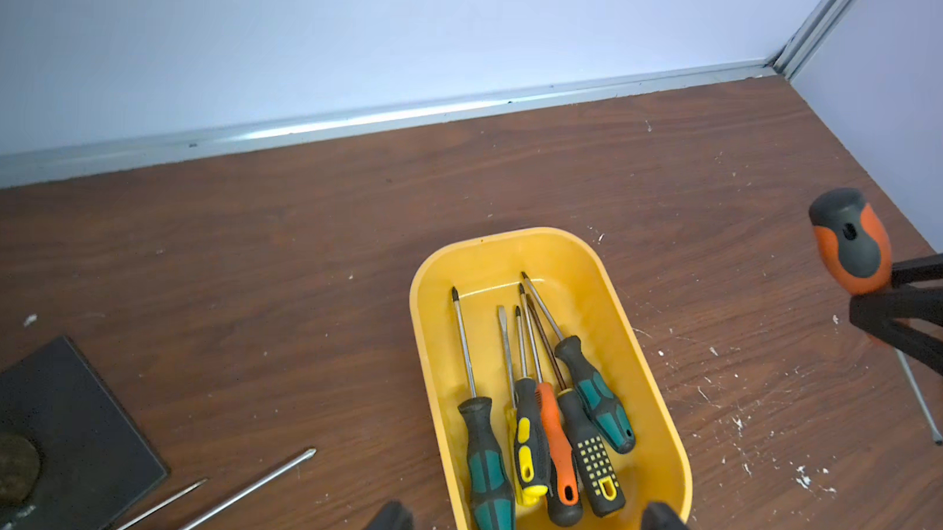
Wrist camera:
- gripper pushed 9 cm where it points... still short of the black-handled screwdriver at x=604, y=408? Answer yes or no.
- yes
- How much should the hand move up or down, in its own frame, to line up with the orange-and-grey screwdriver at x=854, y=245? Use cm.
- up 2.0 cm
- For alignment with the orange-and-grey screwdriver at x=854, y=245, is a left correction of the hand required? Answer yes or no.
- no
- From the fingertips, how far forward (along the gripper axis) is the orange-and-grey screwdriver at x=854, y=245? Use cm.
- 11.0 cm
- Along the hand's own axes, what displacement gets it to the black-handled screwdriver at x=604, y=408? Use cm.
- right 6.8 cm, then down 14.3 cm, then forward 18.2 cm
